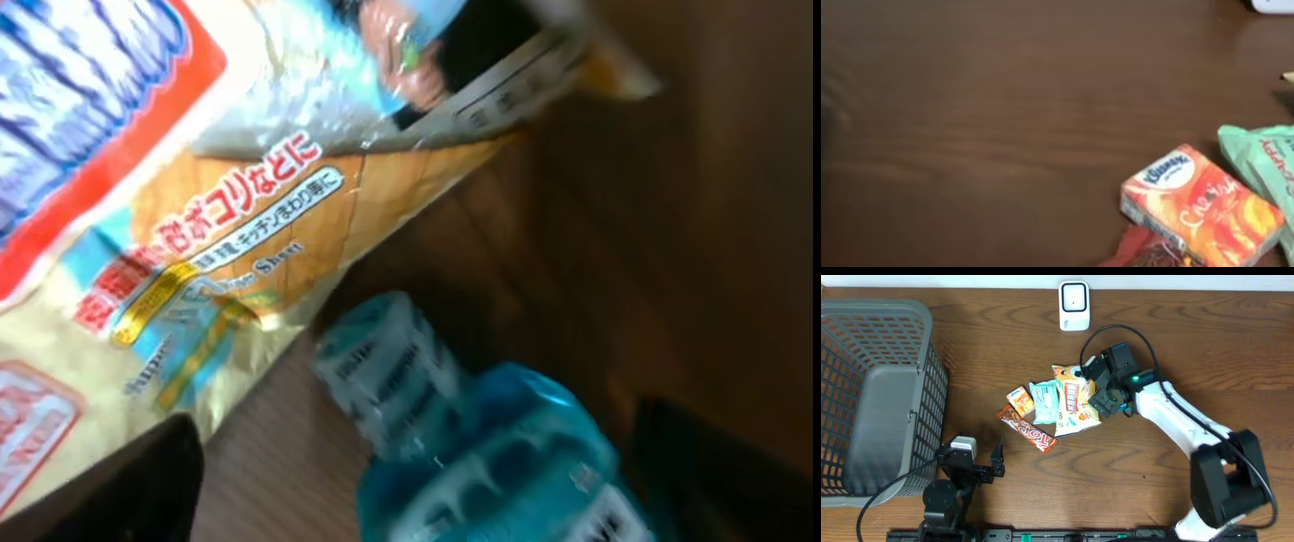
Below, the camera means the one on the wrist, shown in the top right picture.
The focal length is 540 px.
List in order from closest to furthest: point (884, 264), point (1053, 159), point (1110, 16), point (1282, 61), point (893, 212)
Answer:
point (884, 264)
point (893, 212)
point (1053, 159)
point (1282, 61)
point (1110, 16)

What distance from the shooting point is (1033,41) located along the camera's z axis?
1.455ft

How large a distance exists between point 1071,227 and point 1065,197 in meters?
0.023

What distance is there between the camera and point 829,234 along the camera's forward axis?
0.986 ft

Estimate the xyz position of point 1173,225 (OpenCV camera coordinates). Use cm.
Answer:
(5.9, 4.7, 26.9)

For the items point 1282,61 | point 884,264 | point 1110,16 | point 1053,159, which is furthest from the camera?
point 1110,16

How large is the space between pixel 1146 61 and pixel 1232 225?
19.3 centimetres

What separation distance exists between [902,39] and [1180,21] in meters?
0.233

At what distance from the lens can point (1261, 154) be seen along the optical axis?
0.295 metres

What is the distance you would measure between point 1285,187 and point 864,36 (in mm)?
334

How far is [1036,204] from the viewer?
314 mm

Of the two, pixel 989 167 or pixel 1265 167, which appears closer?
pixel 1265 167

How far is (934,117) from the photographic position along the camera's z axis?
371 mm

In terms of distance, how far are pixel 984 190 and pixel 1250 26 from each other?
292mm

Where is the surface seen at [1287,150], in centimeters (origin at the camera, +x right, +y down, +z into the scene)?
(13.2, 1.0, 29.6)

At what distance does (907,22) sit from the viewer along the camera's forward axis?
461 mm

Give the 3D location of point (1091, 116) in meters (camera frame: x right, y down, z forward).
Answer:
(0.025, -0.012, 0.374)

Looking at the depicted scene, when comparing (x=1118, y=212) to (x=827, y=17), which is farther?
(x=827, y=17)

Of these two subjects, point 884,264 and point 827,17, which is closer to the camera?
point 884,264

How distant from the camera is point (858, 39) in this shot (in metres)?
0.440

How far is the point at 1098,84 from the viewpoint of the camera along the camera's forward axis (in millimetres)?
400

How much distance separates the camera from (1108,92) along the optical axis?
1.290 ft

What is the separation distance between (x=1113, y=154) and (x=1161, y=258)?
0.105 meters
